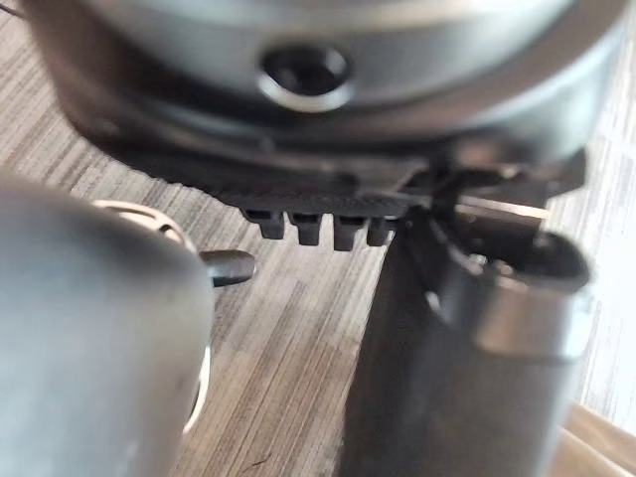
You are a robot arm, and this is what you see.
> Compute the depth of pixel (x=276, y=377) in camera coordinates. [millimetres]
559 millimetres.
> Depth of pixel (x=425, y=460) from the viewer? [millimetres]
Close to 52 millimetres.
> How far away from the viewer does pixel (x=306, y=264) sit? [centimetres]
Roughly 60.2 centimetres from the viewpoint.
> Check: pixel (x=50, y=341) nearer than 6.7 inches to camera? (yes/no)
Yes.
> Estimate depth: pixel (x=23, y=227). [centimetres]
About 9.3 centimetres.
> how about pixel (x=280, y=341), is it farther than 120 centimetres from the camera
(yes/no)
No.
